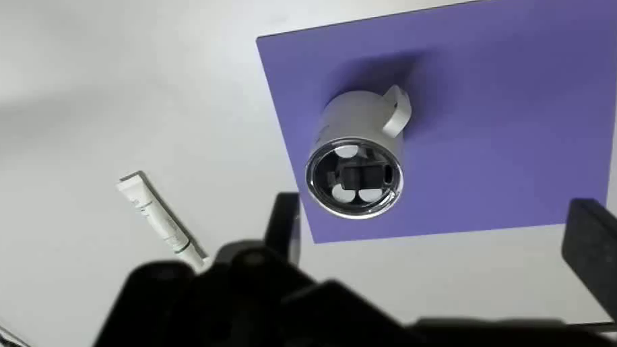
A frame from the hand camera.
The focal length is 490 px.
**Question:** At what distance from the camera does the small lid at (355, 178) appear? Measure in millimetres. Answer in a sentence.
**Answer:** The camera is 425 millimeters from the small lid at (355, 178).

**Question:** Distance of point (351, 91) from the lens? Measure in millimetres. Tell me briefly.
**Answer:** Estimated at 482 millimeters.

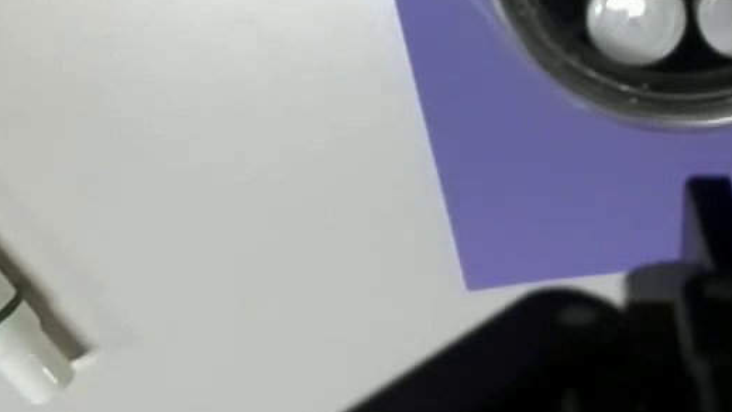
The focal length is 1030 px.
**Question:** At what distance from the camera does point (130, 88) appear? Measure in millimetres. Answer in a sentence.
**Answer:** The camera is 347 millimeters from point (130, 88).

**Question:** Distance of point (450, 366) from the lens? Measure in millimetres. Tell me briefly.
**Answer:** Estimated at 112 millimeters.

